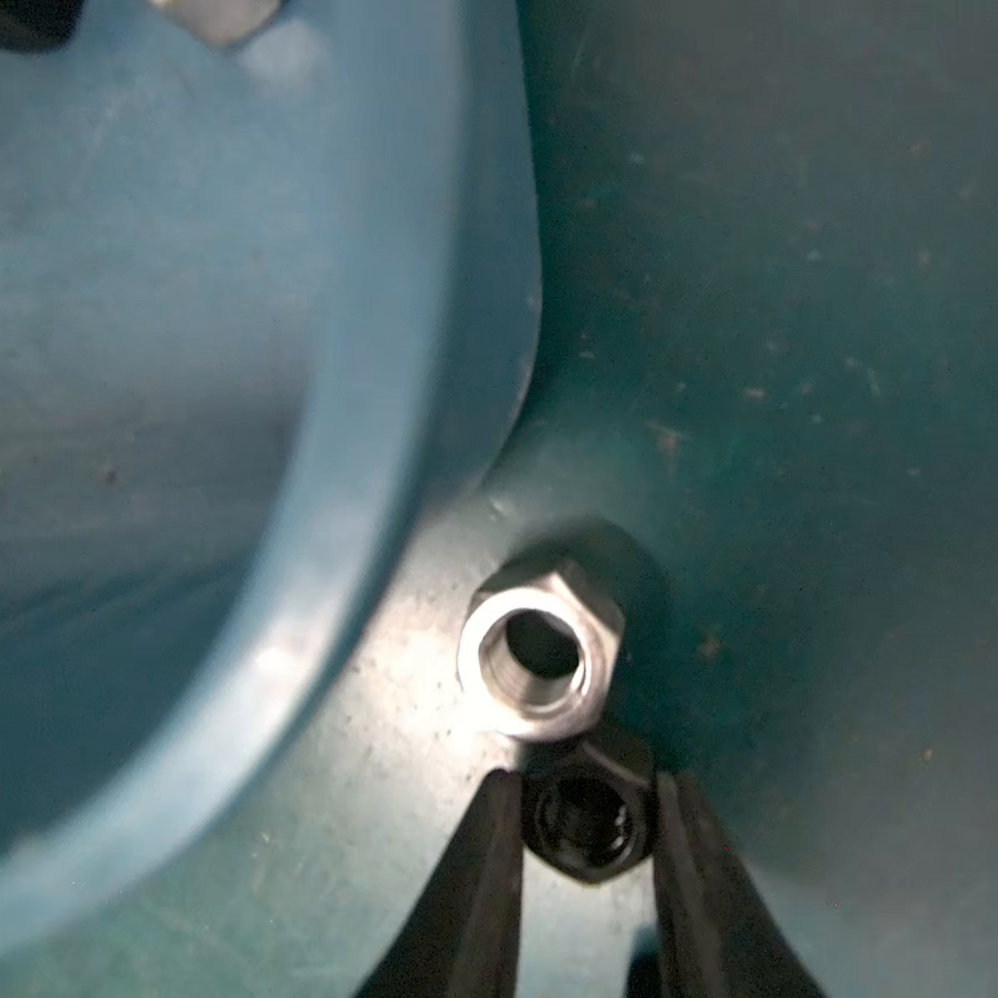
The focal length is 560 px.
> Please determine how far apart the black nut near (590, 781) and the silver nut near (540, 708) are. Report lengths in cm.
1.5 centimeters.
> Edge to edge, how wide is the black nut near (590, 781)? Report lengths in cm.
2.0 centimeters.
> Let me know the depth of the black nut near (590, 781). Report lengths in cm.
9.1 centimeters.
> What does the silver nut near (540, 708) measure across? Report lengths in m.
0.023 meters.
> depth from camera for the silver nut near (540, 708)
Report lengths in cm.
8.8 centimeters.
